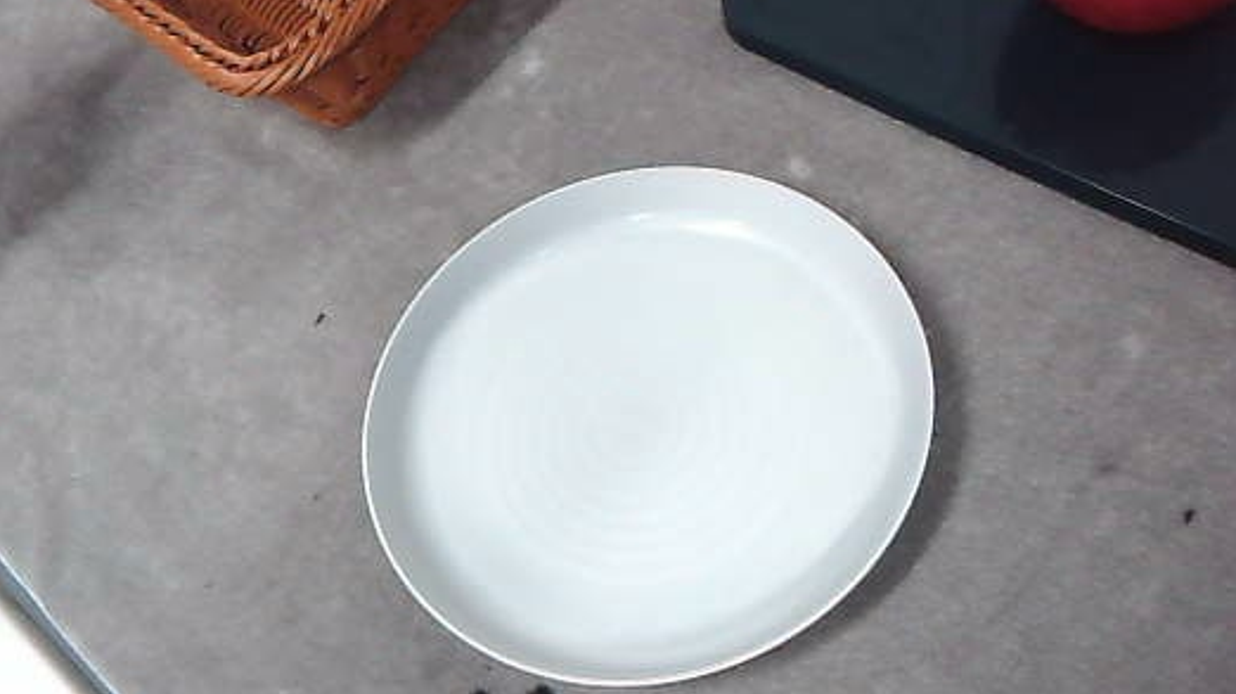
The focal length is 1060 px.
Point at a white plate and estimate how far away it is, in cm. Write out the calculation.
Position in the image: (654, 399)
Endpoints: (365, 426), (929, 426)
Size in the image = 929 - 365 = 564 px
Actual size ≈ 18.4 cm
Depth = focal length × actual size / size in the image = 1060 × 18.4 / 564 = 34.6 cm
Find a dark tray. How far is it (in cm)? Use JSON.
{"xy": [910, 8], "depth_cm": 39.1}
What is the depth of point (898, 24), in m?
0.389
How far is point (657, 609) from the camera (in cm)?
33.0
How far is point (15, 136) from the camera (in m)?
0.521
